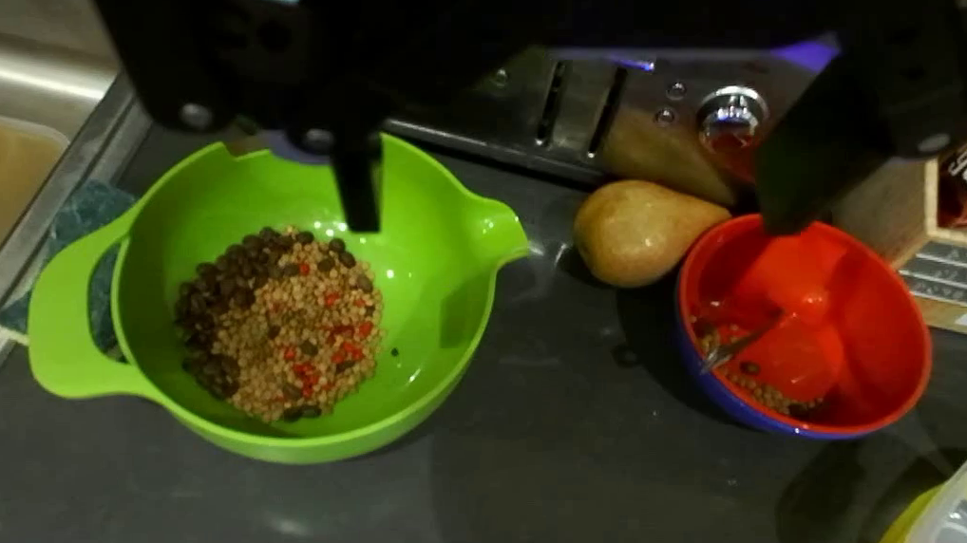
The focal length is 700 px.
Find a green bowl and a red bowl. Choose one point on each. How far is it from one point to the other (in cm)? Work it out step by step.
Green bowl: at (435, 260), depth ≈ 38.9 cm
Red bowl: at (881, 328), depth ≈ 38.9 cm
Gap across the image ≈ 25.1 cm
Depth gap = 38.9 - 38.9 = 0.0 cm
Total distance = √(gap across the image² + depth gap²) = √(25.1² + 0.0²) = 25.1 cm
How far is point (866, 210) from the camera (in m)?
0.42
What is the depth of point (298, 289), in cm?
38.6
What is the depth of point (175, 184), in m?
0.35
